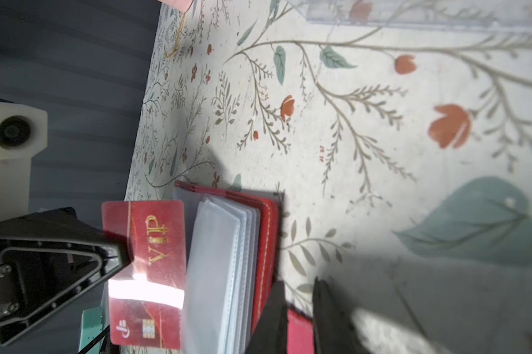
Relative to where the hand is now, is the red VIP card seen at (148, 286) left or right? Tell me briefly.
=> For the red VIP card seen at (148, 286), it's left.
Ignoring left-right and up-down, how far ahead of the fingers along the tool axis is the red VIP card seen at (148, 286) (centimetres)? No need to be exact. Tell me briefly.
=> About 4 cm along the axis.
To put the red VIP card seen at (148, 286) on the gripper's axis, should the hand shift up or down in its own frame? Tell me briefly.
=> You'd move down.
